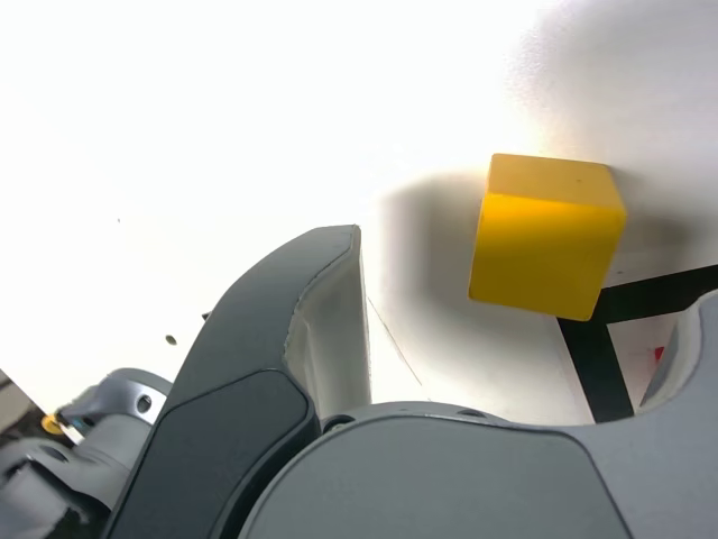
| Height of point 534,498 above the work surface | 5.4 inches |
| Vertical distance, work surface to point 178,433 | 5.4 inches |
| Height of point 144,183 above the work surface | 0.0 inches |
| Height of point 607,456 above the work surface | 5.1 inches |
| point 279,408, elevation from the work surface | 5.1 inches |
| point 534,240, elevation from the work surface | 1.6 inches |
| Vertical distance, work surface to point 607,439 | 5.0 inches |
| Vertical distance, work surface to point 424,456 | 5.3 inches |
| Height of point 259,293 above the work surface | 4.1 inches |
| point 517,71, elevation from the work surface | 0.0 inches |
